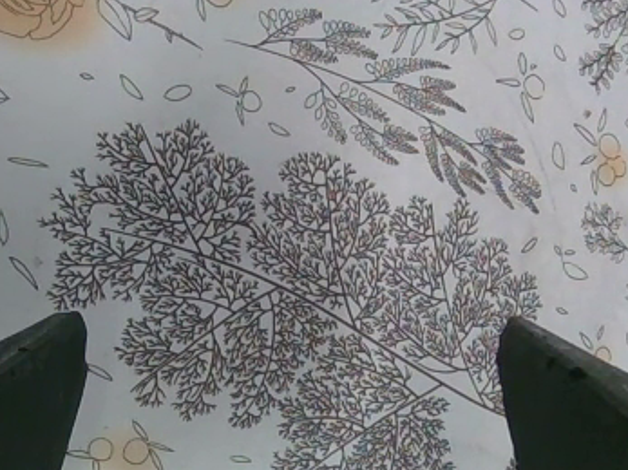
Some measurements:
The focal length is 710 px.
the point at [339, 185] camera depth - 0.20 meters.
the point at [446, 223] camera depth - 0.22 meters.
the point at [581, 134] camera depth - 0.24 meters.
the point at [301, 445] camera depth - 0.20 meters.
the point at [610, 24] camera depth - 0.24 meters.
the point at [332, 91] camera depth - 0.20 meters.
